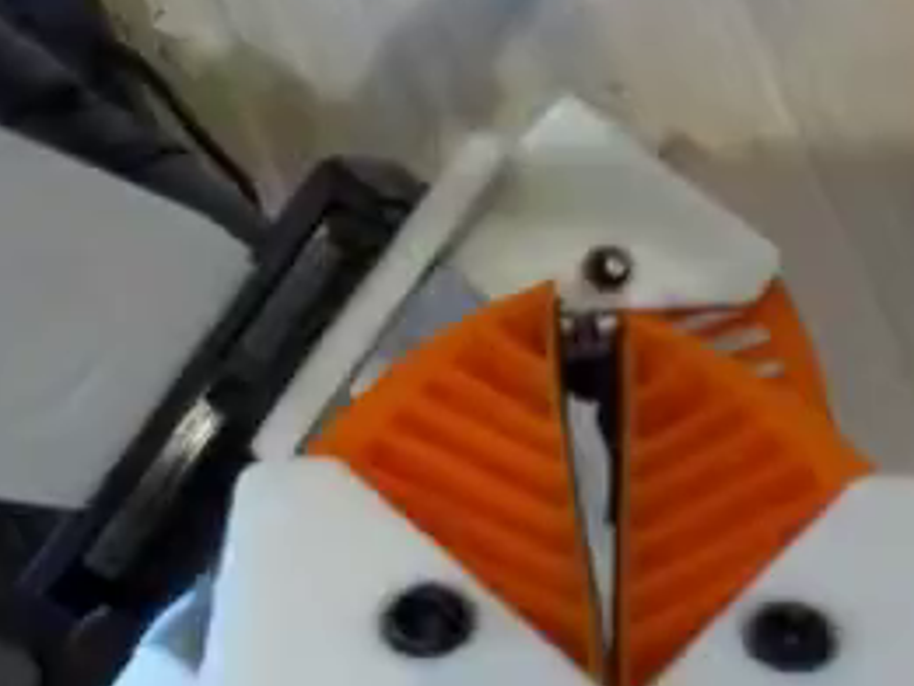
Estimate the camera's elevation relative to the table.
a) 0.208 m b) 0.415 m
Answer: b
